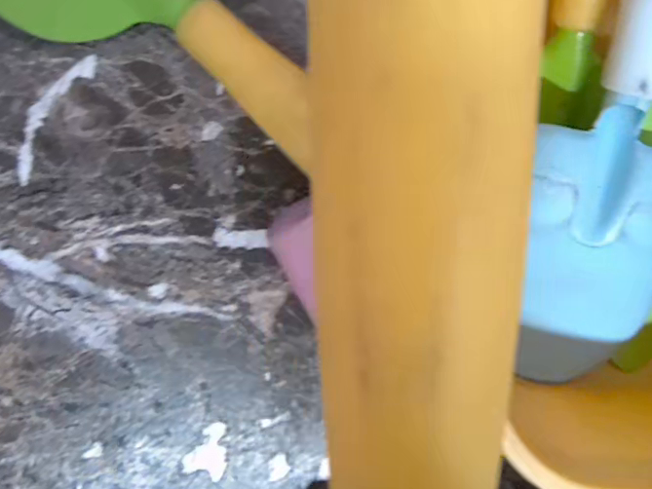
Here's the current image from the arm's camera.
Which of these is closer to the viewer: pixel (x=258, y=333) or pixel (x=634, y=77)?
Pixel (x=634, y=77), it seems.

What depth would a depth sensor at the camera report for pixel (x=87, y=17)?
Roughly 20.1 cm from the viewpoint.

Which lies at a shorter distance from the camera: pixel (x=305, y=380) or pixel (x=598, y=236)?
Pixel (x=598, y=236), I think.

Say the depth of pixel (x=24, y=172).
Looks like 21.4 cm.

